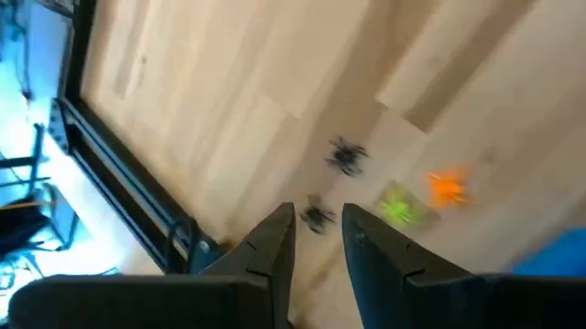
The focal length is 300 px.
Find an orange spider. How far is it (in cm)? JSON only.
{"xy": [448, 186], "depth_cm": 19.9}
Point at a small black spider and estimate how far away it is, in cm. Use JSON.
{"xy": [318, 217], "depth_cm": 25.5}
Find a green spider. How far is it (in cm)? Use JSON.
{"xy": [398, 207], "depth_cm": 21.8}
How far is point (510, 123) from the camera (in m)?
0.177
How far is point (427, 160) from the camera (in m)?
0.204
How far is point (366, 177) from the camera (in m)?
0.228
